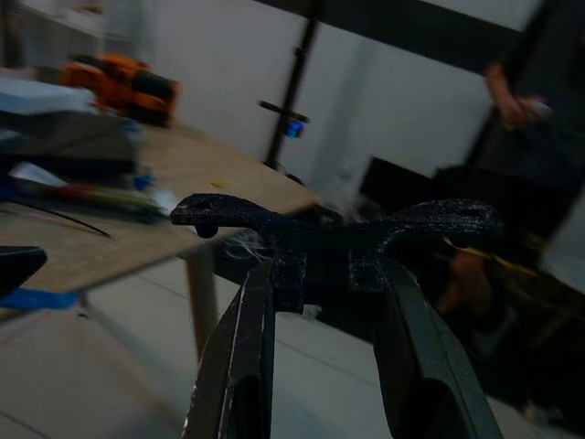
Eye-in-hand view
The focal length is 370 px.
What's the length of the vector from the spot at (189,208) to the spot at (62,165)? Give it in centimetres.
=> 34.4 centimetres
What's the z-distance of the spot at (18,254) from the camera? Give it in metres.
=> Depth: 0.217 metres.
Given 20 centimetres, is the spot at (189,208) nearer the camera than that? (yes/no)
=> yes
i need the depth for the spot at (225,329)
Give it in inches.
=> The camera is 3.2 inches from the spot at (225,329).
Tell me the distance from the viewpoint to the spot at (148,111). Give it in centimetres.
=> The spot at (148,111) sits about 68.3 centimetres away.
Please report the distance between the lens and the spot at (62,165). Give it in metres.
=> Maybe 0.390 metres.
